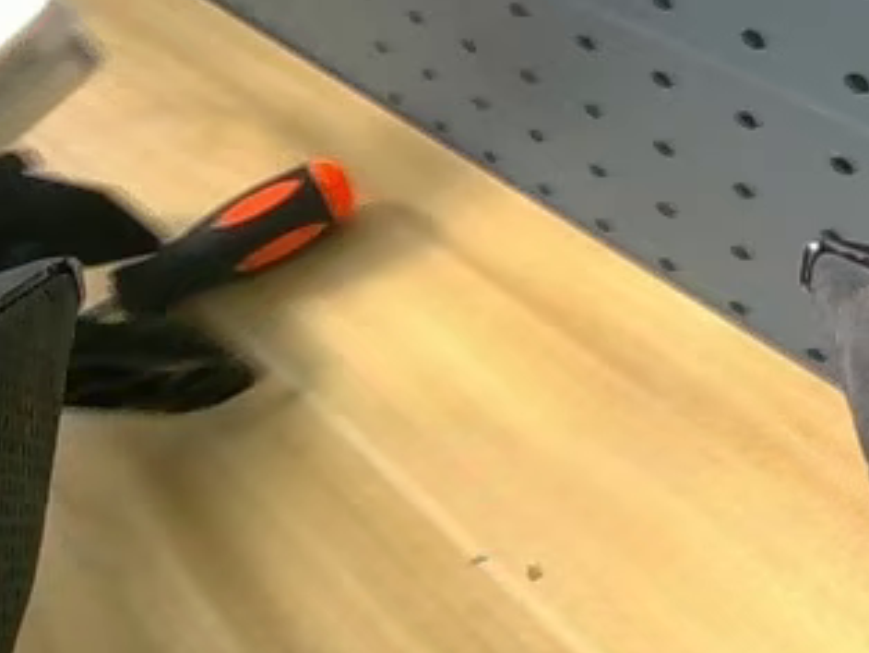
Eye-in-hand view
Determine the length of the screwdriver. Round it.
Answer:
~8 centimeters
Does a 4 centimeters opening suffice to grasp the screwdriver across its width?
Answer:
yep
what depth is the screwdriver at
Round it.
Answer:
~36 centimeters
